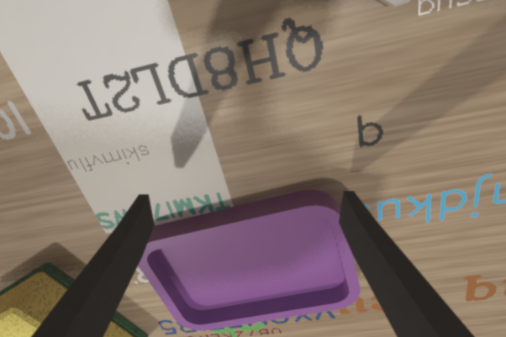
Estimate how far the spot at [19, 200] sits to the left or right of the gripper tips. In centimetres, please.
Left 12.4 centimetres.
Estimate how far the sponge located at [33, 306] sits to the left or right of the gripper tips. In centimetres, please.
Left 11.6 centimetres.
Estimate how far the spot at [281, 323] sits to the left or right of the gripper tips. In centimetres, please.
Right 2.6 centimetres.
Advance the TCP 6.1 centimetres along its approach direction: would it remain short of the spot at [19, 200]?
No.
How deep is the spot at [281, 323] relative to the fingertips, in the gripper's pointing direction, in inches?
0.9 inches.
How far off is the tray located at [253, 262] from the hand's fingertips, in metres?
0.060 metres.
